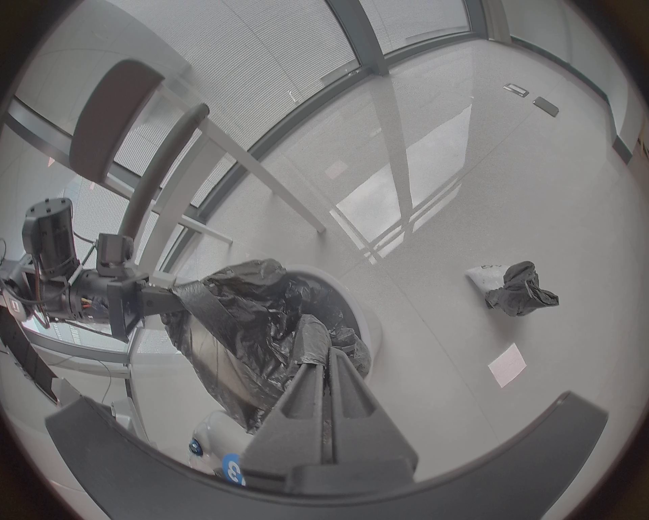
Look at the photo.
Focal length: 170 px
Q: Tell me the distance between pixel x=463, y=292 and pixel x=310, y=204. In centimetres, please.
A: Roughly 54 cm in a straight line.
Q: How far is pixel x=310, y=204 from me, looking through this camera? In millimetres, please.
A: Around 616 mm.
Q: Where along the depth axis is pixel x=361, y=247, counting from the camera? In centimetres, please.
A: Somewhere near 47 cm.
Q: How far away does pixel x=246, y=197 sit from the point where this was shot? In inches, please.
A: Around 33 in.
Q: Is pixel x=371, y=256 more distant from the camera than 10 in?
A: yep
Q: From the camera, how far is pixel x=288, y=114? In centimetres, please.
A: Maybe 84 cm.
